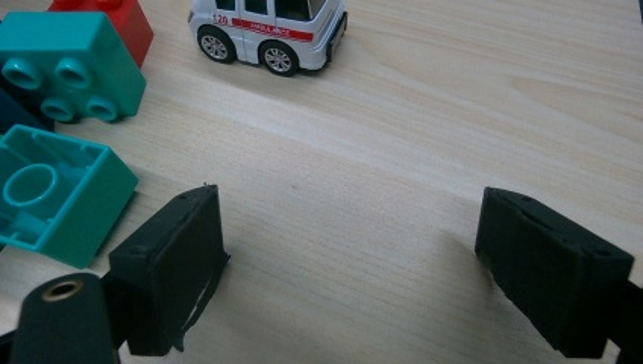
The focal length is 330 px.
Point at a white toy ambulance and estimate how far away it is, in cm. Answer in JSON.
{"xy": [278, 34], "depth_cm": 12.5}
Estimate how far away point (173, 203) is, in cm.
7.6
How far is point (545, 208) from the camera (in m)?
0.073
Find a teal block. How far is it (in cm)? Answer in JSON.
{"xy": [67, 182], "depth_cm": 9.2}
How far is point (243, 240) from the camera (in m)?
0.105
